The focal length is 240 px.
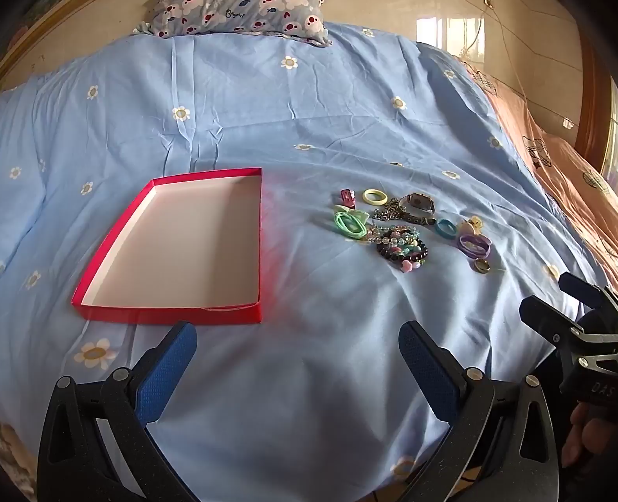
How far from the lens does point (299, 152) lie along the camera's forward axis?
48.3cm

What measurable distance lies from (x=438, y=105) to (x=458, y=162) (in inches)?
9.09

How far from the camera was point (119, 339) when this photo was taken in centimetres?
17.2

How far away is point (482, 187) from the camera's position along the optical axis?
1.336 ft

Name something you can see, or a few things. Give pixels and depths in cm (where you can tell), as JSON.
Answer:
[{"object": "gold ring", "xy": [482, 265]}, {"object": "blue band", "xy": [445, 227]}, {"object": "shallow red box", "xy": [114, 310], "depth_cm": 16.3}, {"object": "yellow ring", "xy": [375, 197]}, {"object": "watch", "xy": [419, 202], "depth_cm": 34.0}, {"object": "chain", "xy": [390, 212]}]

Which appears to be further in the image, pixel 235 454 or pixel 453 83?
pixel 453 83

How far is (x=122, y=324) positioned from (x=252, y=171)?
31.1 centimetres

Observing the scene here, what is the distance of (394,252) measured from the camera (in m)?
0.26

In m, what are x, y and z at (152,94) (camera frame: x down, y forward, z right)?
(-0.402, 0.420, -0.391)

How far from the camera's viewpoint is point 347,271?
237 mm

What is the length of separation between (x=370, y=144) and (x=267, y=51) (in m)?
0.39

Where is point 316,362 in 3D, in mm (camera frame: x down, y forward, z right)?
(78, 158, 6)

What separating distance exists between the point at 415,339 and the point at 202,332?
0.17m

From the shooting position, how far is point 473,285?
214 mm

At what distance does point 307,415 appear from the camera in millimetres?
134

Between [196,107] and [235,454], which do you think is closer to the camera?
[235,454]

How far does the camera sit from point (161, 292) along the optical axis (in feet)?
0.71

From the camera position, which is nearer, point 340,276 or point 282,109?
point 340,276
